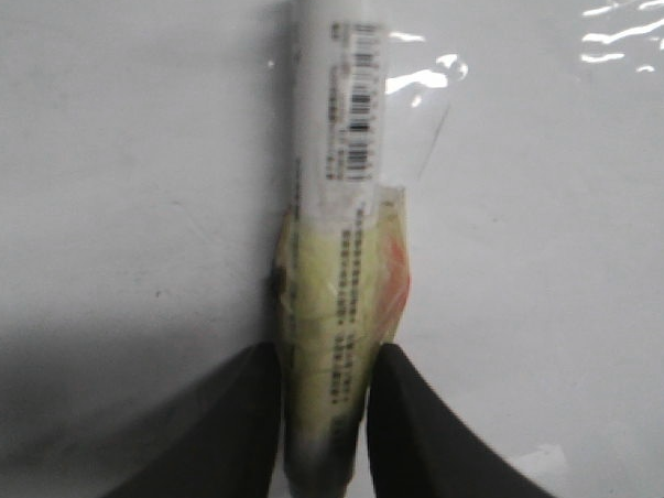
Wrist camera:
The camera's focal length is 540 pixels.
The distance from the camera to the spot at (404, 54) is 11.0 centimeters.
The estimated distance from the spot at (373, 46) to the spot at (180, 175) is 4.8 centimeters.
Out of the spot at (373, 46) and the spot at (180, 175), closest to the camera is the spot at (373, 46).
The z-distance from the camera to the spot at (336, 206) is 9.2 centimeters.
